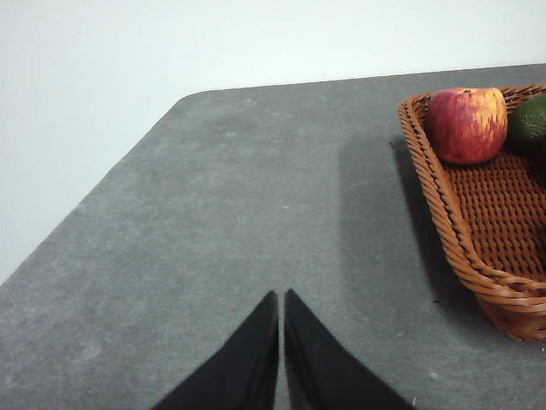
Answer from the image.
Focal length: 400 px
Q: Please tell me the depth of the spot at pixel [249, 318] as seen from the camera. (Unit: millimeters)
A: 103 millimeters
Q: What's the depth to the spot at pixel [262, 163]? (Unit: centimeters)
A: 46.1 centimeters
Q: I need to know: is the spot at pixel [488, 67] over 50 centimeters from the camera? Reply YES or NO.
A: YES
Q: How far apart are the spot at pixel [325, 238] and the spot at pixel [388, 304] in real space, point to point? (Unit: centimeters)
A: 8.5 centimeters
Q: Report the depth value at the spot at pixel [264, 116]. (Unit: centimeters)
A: 60.0 centimeters
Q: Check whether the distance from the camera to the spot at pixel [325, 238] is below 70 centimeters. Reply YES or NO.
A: YES
